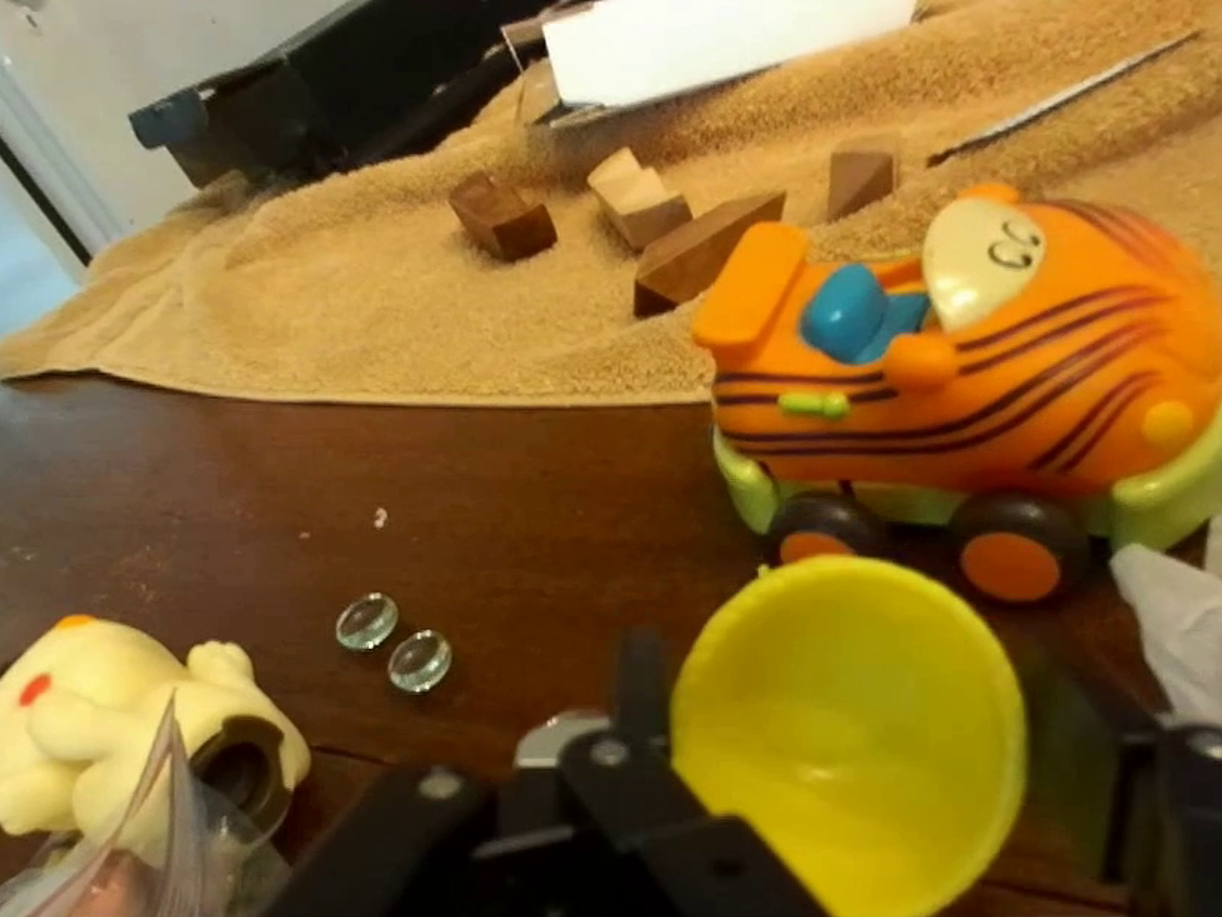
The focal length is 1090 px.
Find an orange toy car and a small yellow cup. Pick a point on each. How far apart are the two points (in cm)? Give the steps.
Orange toy car: pixel (990, 390), depth ≈ 22.3 cm
Small yellow cup: pixel (845, 698), depth ≈ 17.0 cm
Difference across the image ≈ 6.8 cm
Depth difference = 22.3 − 17.0 = 5.3 cm
Total distance = √(difference across the image² + depth difference²) = √(6.8² + 5.3²) = 8.6 cm
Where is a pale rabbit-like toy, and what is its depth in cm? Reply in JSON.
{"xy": [48, 753], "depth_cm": 24.9}
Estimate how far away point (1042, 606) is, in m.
0.241
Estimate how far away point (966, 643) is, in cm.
16.0
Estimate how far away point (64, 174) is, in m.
1.850
